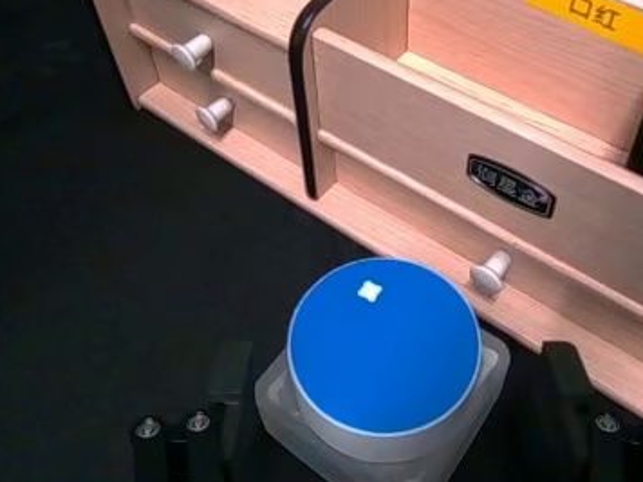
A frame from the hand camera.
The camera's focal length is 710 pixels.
breadth of the bright blue lid at (382,333)	5.3 cm
